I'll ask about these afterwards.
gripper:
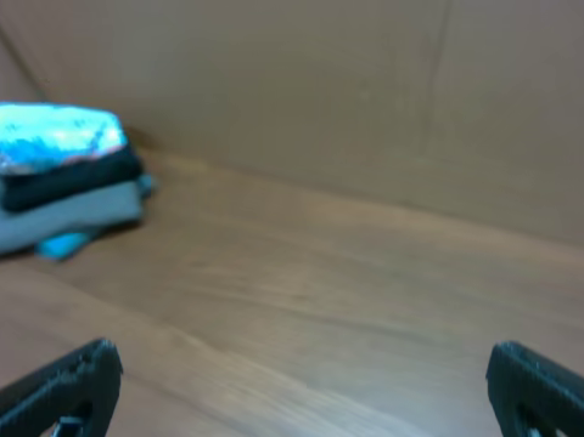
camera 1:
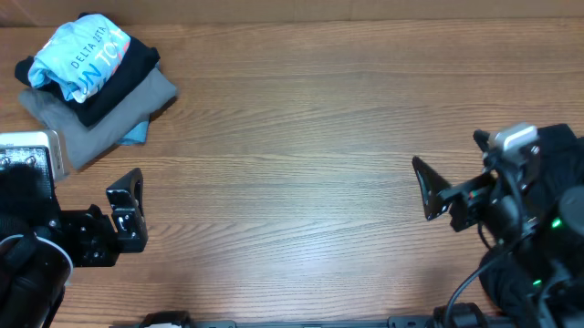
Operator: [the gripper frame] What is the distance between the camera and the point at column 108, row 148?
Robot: The depth is 28.6 inches.
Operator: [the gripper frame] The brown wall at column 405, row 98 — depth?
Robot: Roughly 23.3 inches from the viewpoint.
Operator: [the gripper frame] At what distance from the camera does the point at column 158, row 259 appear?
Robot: I'd say 26.1 inches.
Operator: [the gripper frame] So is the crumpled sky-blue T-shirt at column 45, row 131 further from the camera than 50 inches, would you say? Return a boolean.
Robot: False
